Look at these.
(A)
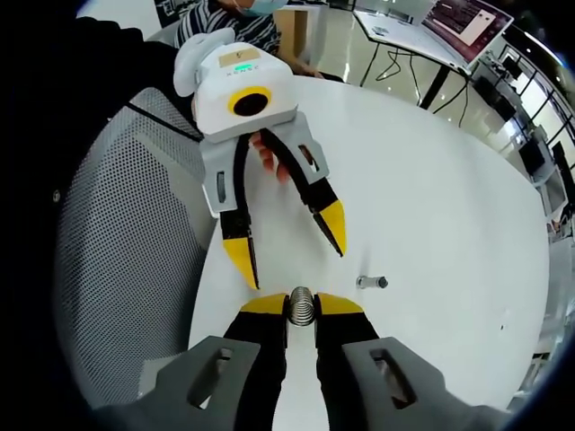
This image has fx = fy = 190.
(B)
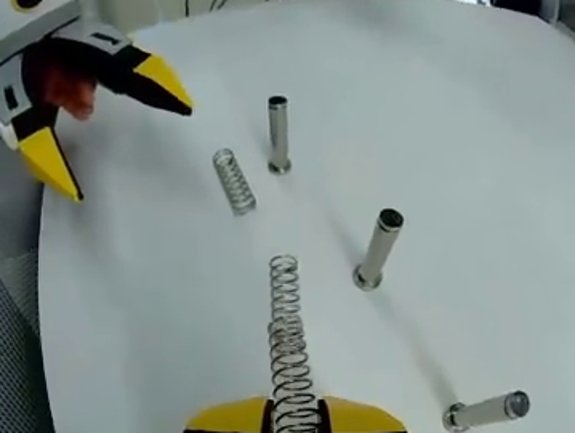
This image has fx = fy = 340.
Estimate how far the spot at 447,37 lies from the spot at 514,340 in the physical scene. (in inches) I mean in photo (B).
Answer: 18.7 inches
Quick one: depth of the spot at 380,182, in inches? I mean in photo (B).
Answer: 9.5 inches
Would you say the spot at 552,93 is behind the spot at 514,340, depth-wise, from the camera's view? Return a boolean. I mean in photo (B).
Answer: true
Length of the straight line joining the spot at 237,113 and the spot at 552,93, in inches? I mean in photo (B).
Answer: 18.5 inches
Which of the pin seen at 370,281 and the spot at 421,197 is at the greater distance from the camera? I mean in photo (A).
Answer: the spot at 421,197
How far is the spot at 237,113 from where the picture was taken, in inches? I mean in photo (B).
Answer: 11.5 inches
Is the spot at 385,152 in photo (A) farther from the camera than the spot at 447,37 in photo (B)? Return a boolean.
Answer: false
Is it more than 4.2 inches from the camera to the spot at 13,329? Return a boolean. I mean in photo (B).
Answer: true
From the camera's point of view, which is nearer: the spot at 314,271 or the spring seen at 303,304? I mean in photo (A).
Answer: the spring seen at 303,304
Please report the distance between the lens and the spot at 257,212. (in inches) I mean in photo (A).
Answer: 9.4 inches
